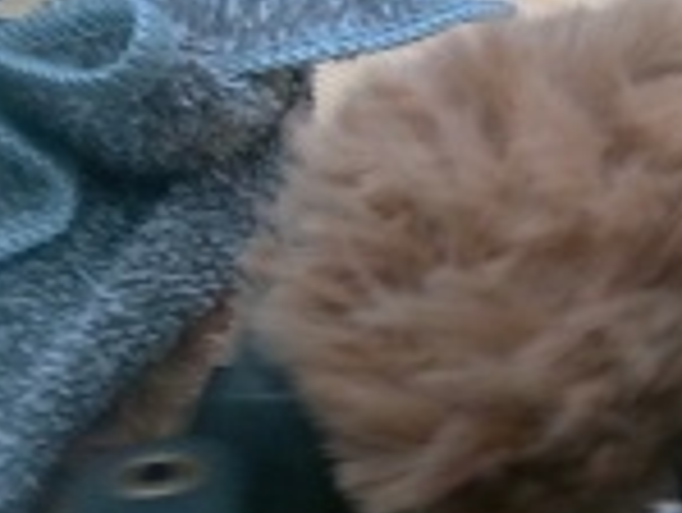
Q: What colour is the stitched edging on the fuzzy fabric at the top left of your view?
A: The stitched edging is blue.
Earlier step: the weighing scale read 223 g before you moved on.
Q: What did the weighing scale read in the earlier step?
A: 223 g
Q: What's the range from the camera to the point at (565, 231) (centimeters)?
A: 8.3
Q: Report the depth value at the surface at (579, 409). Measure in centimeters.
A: 8.0
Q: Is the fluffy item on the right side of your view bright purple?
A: No, the fluffy item on the right is light brown.
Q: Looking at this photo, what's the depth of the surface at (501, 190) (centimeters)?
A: 8.6
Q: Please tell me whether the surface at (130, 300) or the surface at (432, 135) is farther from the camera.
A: surface at (130, 300)
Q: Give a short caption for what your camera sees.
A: Fluffy fur beside a fuzzy cloth
